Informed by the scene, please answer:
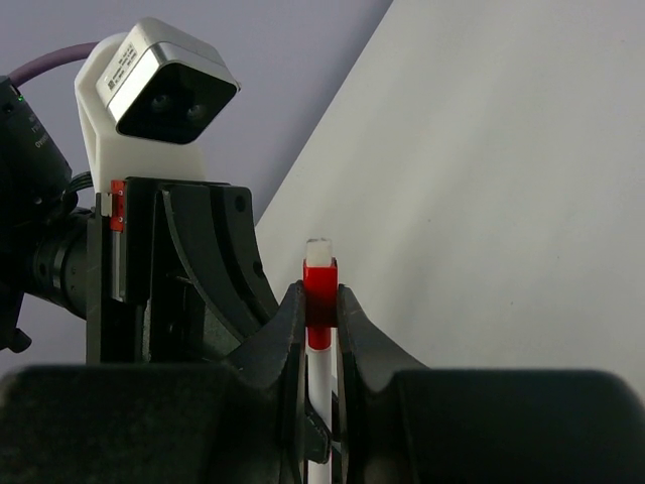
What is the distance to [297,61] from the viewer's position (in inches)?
26.10

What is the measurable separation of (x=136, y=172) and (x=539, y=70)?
0.43 metres

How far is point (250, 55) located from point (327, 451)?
2.005 feet

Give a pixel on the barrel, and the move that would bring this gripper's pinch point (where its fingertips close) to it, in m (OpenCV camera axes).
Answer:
(319, 373), offset (-0.001, 0.029, 0.002)

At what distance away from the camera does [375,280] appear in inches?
17.37

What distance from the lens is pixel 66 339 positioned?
0.57 m

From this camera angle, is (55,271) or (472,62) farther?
(472,62)

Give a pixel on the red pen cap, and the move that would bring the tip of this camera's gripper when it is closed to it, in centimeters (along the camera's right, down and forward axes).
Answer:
[319,287], offset (-0.1, -0.5, -0.8)

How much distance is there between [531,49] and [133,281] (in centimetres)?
47.9

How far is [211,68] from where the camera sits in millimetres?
167

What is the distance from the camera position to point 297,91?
26.68 inches

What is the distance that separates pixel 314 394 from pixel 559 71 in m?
0.42

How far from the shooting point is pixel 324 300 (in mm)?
141

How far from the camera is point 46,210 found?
0.20 m

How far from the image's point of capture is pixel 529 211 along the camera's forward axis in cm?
35.9

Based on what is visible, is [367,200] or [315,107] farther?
[315,107]

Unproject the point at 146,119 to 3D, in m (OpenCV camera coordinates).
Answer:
(-0.077, -0.054, 0.168)

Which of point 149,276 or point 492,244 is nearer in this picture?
point 149,276

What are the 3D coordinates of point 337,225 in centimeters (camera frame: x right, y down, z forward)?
(1.4, -2.8, 52.4)
